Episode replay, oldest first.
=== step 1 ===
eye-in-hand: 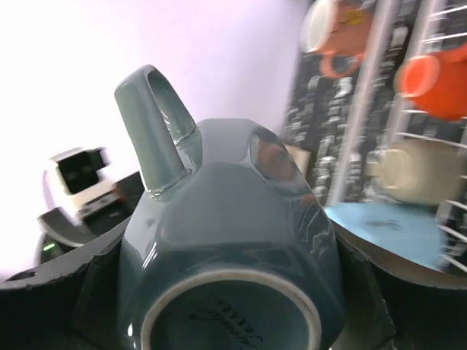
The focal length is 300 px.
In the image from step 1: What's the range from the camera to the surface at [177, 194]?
9.2 cm
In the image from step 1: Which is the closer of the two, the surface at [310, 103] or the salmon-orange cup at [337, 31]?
the salmon-orange cup at [337, 31]
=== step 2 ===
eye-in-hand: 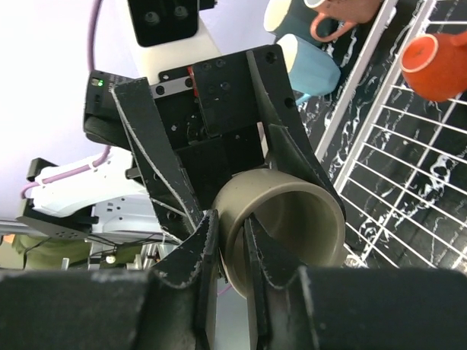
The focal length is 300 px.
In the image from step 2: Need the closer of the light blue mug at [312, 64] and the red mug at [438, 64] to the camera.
the red mug
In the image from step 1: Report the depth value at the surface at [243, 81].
77.7 cm
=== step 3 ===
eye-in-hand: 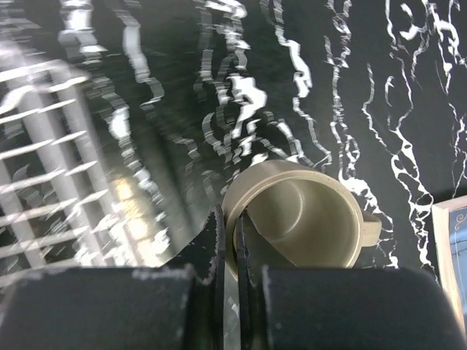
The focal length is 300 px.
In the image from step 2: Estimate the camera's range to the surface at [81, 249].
85.7 cm
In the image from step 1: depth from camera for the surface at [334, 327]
8.2 cm
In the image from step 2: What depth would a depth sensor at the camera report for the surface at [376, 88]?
45.3 cm
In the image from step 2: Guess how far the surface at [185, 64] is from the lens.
20.1 cm
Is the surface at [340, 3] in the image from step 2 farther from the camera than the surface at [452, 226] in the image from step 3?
yes
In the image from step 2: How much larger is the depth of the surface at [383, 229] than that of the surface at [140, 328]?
36.8 cm
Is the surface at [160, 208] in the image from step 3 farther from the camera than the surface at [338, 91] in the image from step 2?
no
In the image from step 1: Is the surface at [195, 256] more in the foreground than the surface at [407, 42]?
yes
